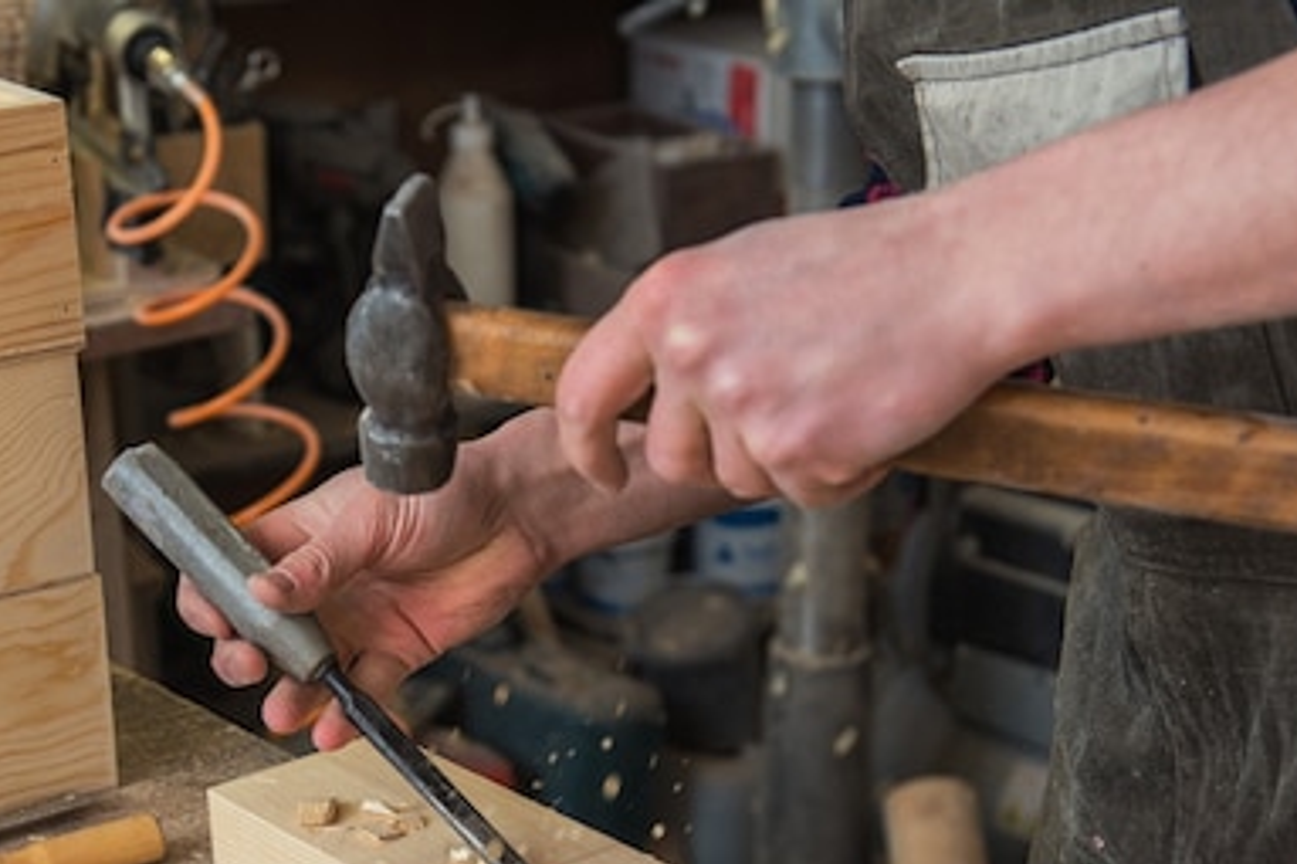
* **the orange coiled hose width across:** 0.07 m
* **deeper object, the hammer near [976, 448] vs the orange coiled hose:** The orange coiled hose
